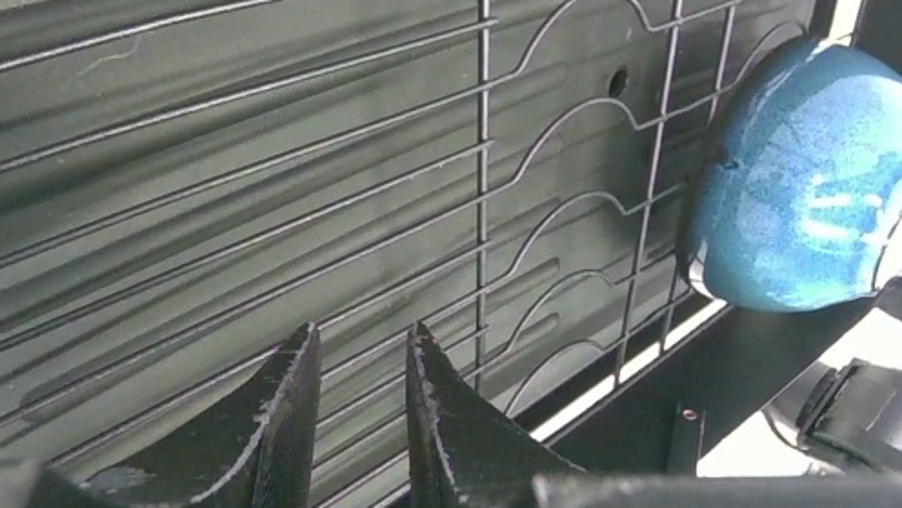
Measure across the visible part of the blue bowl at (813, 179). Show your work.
True span: about 10.7 cm
Edge pixels: (755, 309), (879, 61)
Span in the image = sqrt((879 - 755)^2 + (309 - 61)^2) = 277 px
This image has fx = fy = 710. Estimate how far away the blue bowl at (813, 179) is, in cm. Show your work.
Depth = focal length * true span / span in the image = 710 * 10.7 / 277 = 27.4 cm
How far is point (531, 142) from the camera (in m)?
0.28
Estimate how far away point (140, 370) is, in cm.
20.2
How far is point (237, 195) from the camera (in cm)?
20.1
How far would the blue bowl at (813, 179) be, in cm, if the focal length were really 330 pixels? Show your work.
Depth = focal length * true span / span in the image = 330 * 10.7 / 277 = 12.7 cm
